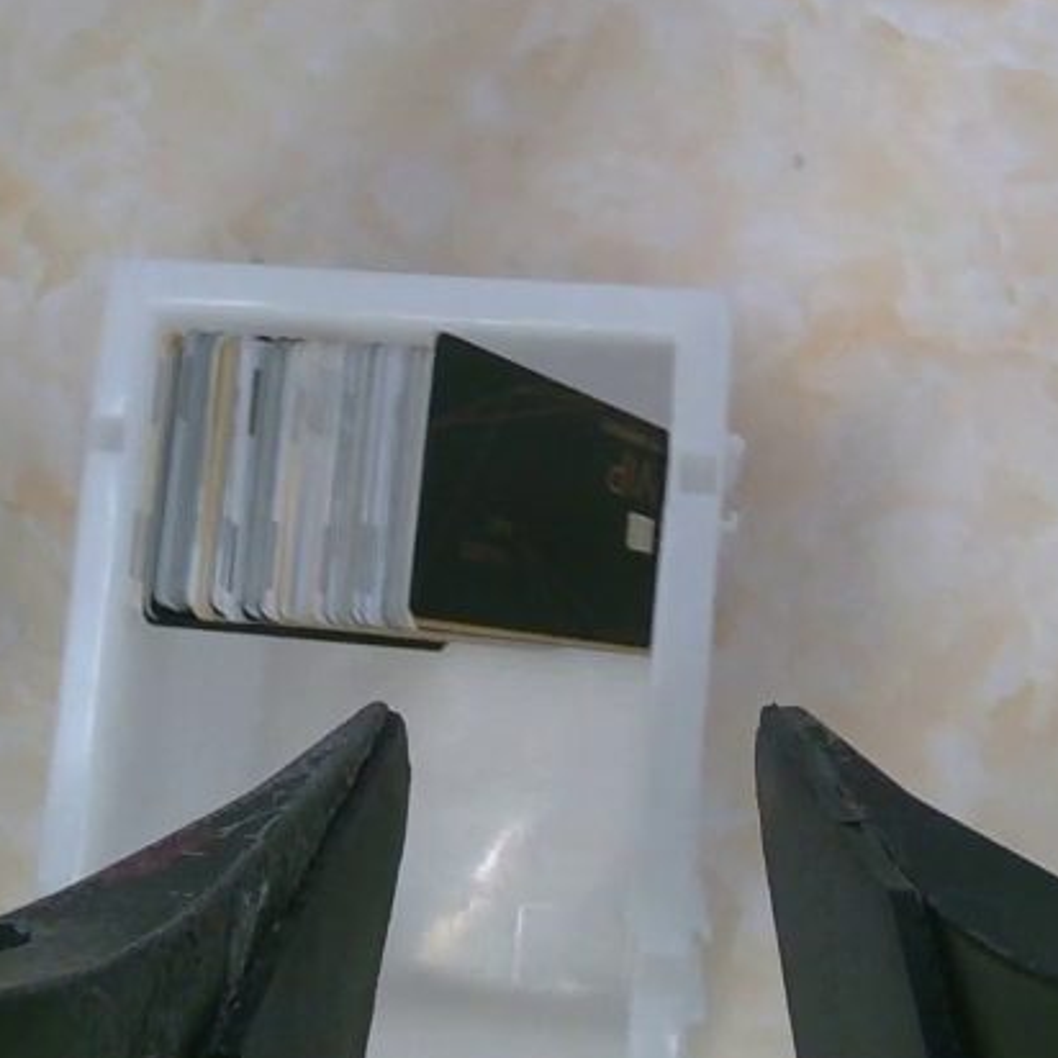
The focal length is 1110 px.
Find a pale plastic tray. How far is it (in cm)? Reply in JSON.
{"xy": [543, 987], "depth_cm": 27.0}
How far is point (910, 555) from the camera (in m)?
0.28
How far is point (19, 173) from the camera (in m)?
0.30
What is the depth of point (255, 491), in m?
0.21
